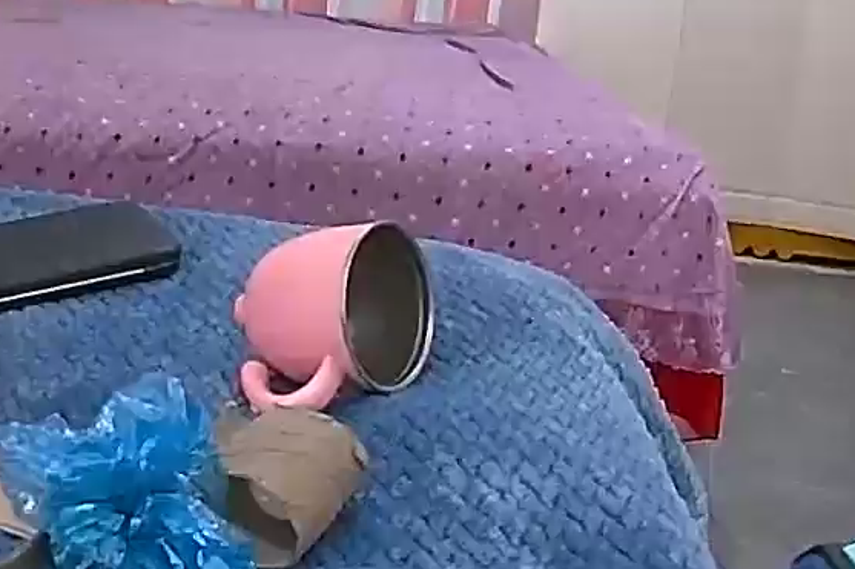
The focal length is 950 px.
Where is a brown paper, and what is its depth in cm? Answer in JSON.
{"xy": [292, 470], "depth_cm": 31.6}
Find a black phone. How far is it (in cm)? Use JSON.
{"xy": [95, 247], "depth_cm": 52.8}
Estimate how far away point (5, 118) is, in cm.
112.0
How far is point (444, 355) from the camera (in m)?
0.472
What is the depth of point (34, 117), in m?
1.126
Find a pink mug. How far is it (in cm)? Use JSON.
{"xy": [335, 310], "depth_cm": 40.2}
